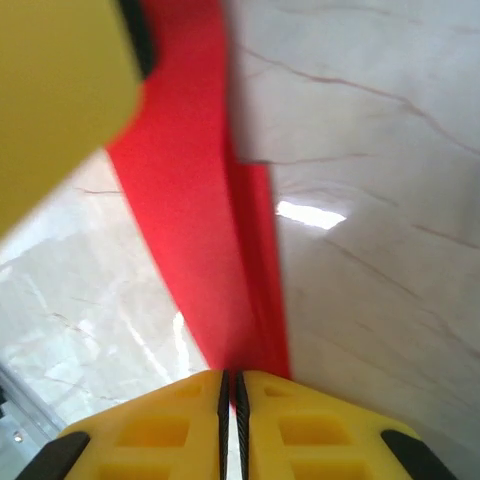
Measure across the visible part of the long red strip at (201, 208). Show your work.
Actual span ≈ 6.6 cm
Opposite edges: (159, 61), (248, 368)
Span in the image = √((248 − 159)² + (368 − 61)²) = 320 px
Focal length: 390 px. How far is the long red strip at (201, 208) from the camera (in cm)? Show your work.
Depth = focal length × actual span / span in the image = 390 × 6.6 / 320 = 8.0 cm
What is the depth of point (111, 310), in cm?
13.0
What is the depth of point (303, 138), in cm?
6.1
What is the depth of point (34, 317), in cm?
18.7
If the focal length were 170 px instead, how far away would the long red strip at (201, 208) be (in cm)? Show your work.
Depth = focal length × actual span / span in the image = 170 × 6.6 / 320 = 3.5 cm
